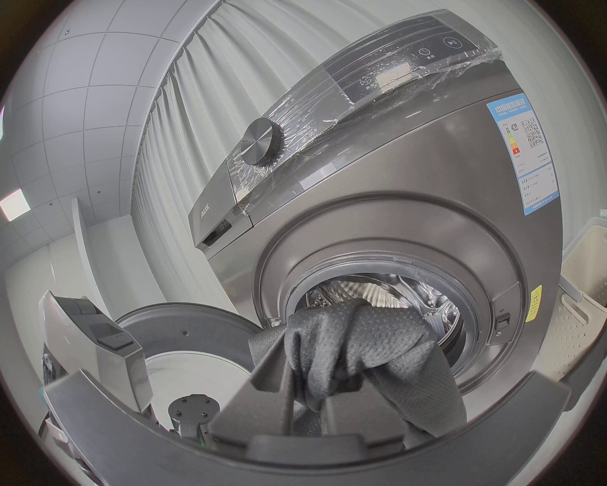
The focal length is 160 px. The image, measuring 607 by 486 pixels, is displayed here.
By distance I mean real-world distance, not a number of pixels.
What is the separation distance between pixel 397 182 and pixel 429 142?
0.160 ft

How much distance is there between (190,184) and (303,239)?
1.356 metres

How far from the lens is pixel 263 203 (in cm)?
21.9

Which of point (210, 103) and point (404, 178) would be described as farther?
point (210, 103)

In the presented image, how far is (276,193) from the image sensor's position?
204 millimetres

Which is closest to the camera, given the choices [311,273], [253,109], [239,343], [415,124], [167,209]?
[415,124]

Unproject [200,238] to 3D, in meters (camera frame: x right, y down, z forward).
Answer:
(-0.225, -0.010, 0.320)

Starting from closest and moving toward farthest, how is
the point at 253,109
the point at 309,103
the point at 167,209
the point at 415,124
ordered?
the point at 415,124 < the point at 309,103 < the point at 253,109 < the point at 167,209

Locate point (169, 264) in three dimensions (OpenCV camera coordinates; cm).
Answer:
(-188.5, 31.3, 187.5)

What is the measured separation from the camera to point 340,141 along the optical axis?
5.79 inches

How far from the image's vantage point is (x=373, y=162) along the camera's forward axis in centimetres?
14.2

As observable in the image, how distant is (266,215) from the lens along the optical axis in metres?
0.225

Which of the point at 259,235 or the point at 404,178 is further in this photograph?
the point at 259,235

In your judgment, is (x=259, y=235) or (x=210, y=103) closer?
(x=259, y=235)

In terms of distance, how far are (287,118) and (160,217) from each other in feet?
7.474

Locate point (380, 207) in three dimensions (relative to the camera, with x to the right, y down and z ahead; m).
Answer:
(0.079, -0.036, 0.160)

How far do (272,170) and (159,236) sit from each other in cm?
253.3

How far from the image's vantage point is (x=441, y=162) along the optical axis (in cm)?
11.2

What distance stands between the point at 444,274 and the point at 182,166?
166.4 centimetres

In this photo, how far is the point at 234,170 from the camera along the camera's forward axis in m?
0.228

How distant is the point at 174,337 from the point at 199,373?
84mm

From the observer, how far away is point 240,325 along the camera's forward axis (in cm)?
28.3

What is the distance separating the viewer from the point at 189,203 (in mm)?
1193
